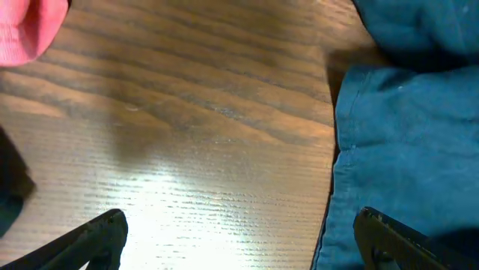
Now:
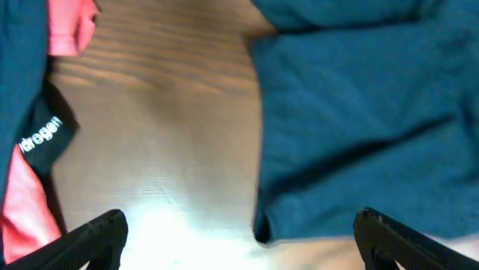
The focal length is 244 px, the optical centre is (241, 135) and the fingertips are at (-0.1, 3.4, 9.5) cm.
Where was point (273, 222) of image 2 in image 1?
out of view
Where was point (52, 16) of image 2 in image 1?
out of view
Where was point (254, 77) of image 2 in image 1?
[330, 119]
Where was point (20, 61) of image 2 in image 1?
out of view
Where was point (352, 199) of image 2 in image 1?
out of view
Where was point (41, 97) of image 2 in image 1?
out of view
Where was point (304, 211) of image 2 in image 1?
out of view
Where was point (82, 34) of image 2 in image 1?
[45, 22]
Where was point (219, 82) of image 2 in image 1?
[274, 124]
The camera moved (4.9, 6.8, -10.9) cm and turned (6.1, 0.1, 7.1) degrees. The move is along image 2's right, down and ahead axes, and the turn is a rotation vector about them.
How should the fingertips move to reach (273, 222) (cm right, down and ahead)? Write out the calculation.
Match in image 1: out of view, so can't triangulate
Estimated depth ≈ 27.4 cm
Right of the camera = (x − centre x) × depth ÷ focal length = (273 − 241) × 27.4 ÷ 244 = 3.6 cm
Down from the camera = (y − centre y) × depth ÷ focal length = (222 − 135) × 27.4 ÷ 244 = 9.8 cm
From the fingertips = (right, down, depth) − fingertips = (3.6, 9.8, 27.4) − (-0.1, 3.4, 9.5) = (3.7, 6.4, 17.9) cm
If I closed now, would that point be between the fingertips? no
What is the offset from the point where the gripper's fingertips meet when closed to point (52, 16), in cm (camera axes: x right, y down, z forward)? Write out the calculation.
Match in image 1: out of view, so can't triangulate
Estimated depth ≈ 21.9 cm
Right of the camera ≈ -17.3 cm
Down from the camera ≈ -10.8 cm
From the fingertips = (right, down, depth) − fingertips = (-17.3, -10.8, 21.9) − (-0.1, 3.4, 9.5) = (-17.2, -14.2, 12.4) cm
If I closed now, would that point be between the fingertips? no
